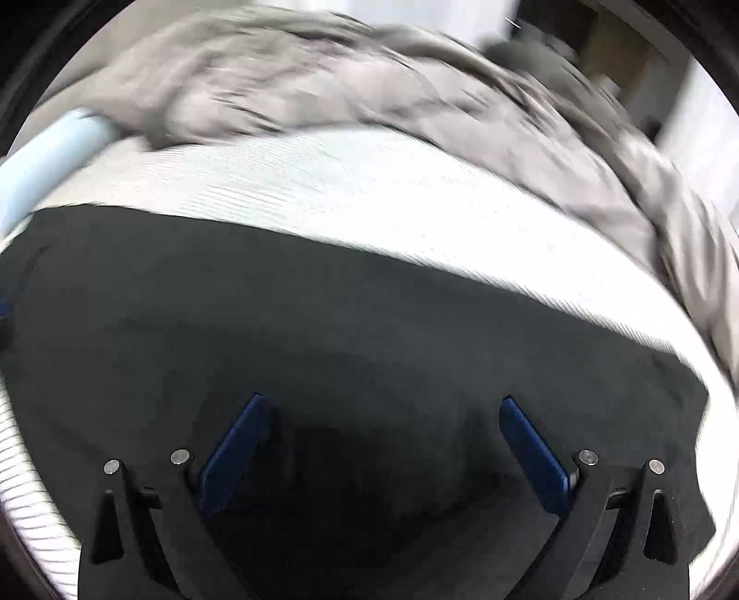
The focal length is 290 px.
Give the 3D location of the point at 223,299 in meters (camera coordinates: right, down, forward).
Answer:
(-0.100, -0.009, 0.168)

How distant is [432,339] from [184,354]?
0.496 feet

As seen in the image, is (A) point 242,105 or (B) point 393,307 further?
(A) point 242,105

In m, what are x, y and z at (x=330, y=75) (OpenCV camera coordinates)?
(-0.091, -0.478, 0.419)

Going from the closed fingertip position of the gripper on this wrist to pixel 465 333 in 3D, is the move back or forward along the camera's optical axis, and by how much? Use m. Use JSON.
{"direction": "forward", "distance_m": 0.051}

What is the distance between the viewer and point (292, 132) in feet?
1.43

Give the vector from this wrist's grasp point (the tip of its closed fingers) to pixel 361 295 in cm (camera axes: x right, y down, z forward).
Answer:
(-1.0, -4.8, 5.8)

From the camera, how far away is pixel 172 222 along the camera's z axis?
0.714 ft

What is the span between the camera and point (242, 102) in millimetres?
394

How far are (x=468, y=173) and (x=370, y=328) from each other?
0.37 m

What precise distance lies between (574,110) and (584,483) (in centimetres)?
68.9

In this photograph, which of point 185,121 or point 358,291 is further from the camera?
point 185,121

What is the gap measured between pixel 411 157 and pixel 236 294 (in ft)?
1.20

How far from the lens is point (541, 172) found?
15.80 inches

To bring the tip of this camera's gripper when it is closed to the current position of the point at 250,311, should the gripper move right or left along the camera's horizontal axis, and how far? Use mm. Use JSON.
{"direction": "left", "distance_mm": 79}

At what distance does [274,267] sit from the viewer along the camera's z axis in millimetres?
191

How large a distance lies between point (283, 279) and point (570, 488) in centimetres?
19.1

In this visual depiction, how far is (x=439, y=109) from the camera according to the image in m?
0.45

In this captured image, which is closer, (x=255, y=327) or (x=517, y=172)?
(x=255, y=327)

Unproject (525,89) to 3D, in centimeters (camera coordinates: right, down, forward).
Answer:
(31.9, -47.6, 40.0)

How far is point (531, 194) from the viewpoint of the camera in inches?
16.18

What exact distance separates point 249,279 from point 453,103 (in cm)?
53.3

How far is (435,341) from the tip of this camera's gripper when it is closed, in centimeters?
5.9

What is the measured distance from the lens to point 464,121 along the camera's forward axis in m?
0.44

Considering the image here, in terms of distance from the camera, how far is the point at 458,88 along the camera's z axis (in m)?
0.43
